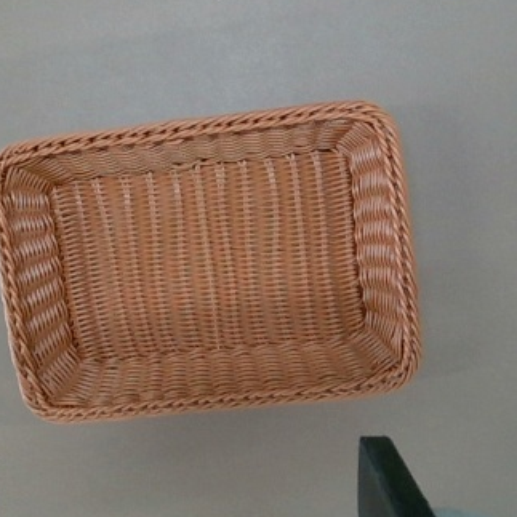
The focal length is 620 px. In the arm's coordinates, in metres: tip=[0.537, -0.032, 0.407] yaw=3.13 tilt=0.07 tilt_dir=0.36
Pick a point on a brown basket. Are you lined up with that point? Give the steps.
Brown basket: pixel (196, 264)
Spot straight below the gripper: (234, 233)
Offset right in the picture ~ -0.036 m
Offset up in the picture ~ -0.028 m
Picture right, in the arm's axes = (cos(yaw), sin(yaw)) = (cos(3.13), sin(3.13)) = (-1.000, 0.012)
Picture up, in the arm's axes = (-sin(yaw), cos(yaw)) = (-0.012, -1.000)
Move = offset right * picture right + offset up * picture up = -0.036 * (-1.000, 0.012) + (-0.028) * (-0.012, -1.000) = (0.036, 0.028) m
New position = tip + move = (0.537, -0.032) + (0.036, 0.028) = (0.573, -0.004) m
Length of the move = sqrt(0.036**2 + 0.028**2) = 0.046 m
Lined up (within 0.02 m)? 0.046 >= 0.02, so no
